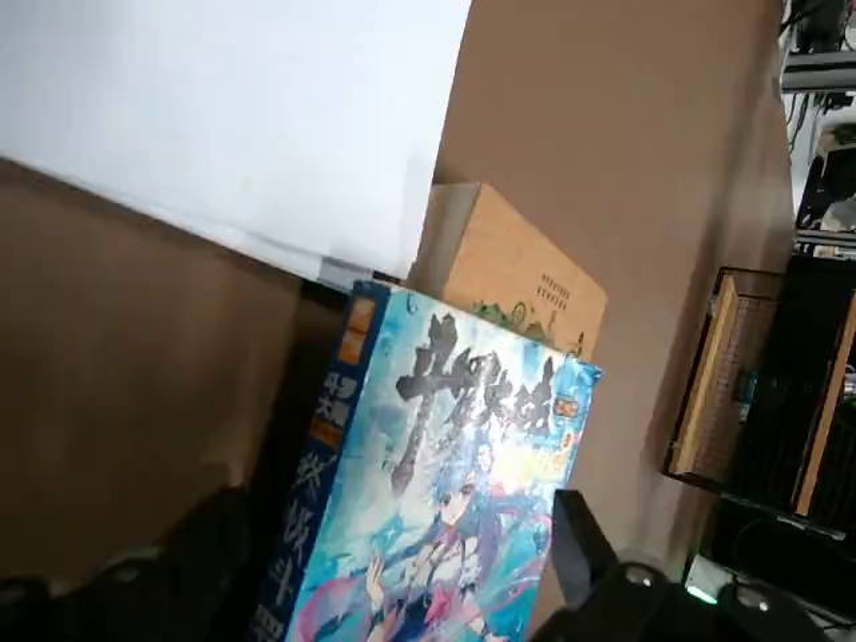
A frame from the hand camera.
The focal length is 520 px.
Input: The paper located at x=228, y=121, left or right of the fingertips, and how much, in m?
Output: It's 0.039 m left.
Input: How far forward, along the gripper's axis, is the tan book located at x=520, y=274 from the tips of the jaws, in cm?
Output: 7.2 cm more.
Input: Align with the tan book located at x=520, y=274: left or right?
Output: Easy: right.
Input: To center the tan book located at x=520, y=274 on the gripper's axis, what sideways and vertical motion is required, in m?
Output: Move the gripper 0.045 m right and 0.065 m up.
